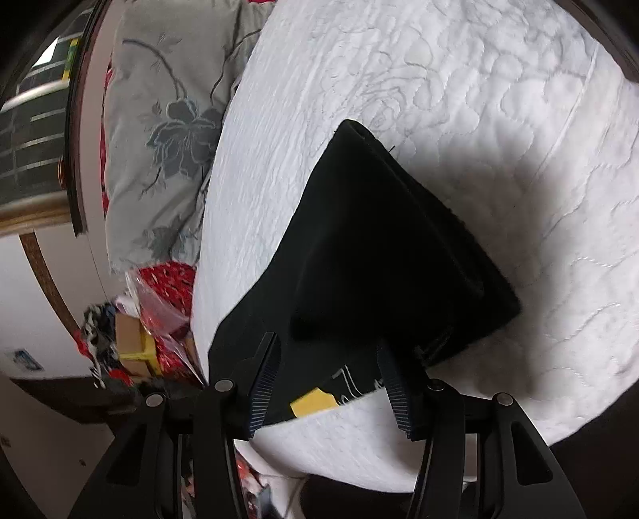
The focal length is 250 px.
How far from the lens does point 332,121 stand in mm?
139

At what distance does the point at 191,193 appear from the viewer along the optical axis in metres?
0.449

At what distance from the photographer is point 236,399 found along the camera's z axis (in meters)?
0.073

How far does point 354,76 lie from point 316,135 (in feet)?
0.169

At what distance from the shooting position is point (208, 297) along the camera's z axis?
1.501ft

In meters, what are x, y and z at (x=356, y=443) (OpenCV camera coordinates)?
(0.024, 0.135, 0.163)

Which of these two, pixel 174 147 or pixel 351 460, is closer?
pixel 351 460

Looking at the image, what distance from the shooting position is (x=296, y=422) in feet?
0.755

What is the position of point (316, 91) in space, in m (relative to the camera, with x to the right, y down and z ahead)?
(-0.007, -0.136, 0.146)

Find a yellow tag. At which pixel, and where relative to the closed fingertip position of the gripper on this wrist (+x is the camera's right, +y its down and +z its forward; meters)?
[314,403], offset (-0.011, 0.072, 0.057)

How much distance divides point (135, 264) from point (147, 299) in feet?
1.118

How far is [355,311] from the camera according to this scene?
0.418ft

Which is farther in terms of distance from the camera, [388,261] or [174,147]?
[174,147]

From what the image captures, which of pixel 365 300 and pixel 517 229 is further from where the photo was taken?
pixel 365 300

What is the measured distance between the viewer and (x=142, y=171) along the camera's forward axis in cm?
33.0

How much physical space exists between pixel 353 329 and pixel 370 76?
15.0 cm

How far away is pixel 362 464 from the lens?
16.2cm

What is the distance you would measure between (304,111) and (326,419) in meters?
0.254
